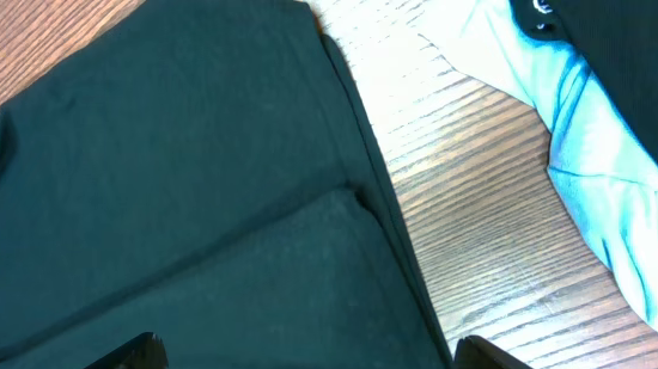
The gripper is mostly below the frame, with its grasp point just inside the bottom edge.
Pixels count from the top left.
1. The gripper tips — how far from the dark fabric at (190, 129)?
roughly 8.3 in
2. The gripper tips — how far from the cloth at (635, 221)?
roughly 7.7 in
